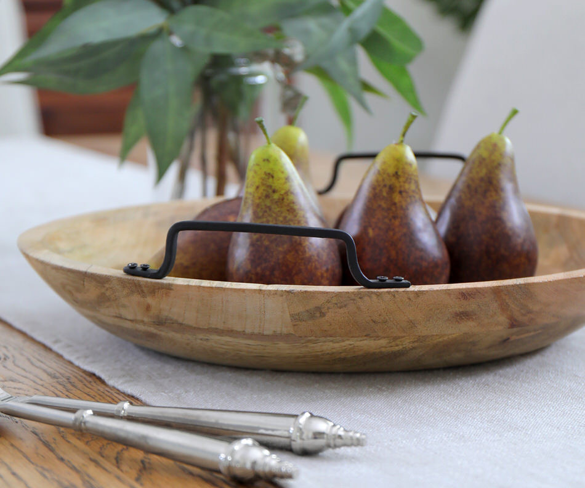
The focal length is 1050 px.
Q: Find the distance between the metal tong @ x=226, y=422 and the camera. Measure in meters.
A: 0.502 meters.
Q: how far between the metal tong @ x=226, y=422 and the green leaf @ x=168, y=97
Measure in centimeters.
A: 39.6 centimeters
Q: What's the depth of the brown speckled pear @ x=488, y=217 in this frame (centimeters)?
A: Around 66.5 centimeters.
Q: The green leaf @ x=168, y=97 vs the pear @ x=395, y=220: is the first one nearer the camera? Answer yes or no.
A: No
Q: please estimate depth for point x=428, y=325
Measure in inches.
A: It's roughly 22.1 inches from the lens.
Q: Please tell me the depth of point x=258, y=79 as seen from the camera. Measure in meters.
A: Estimated at 0.953 meters.
